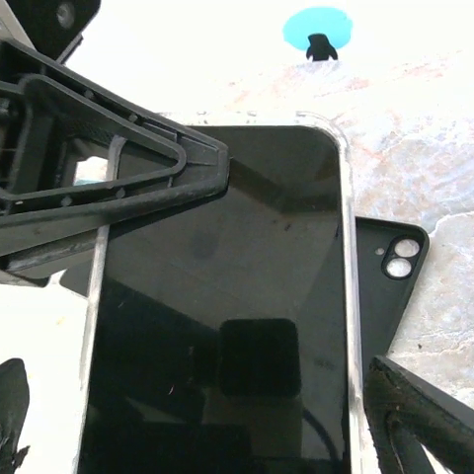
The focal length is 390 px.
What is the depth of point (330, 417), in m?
0.098
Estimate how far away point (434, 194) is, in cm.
30.5
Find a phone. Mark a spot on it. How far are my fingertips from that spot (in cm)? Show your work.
Where the fingertips would meet: at (196, 378), depth: about 9.5 cm
Phone: at (220, 355), depth: about 10.5 cm
Ahead = object depth - fingertip depth = 10.5 - 9.5 = 1.0 cm
Right of the fingertips: about 0.7 cm
Down from the fingertips: about -0.3 cm
Distance = sqrt(ahead^2 + right^2 + down^2) = sqrt(1.0^2 + 0.7^2 + (-0.3)^2) = 1.3 cm
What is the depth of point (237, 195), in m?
0.116
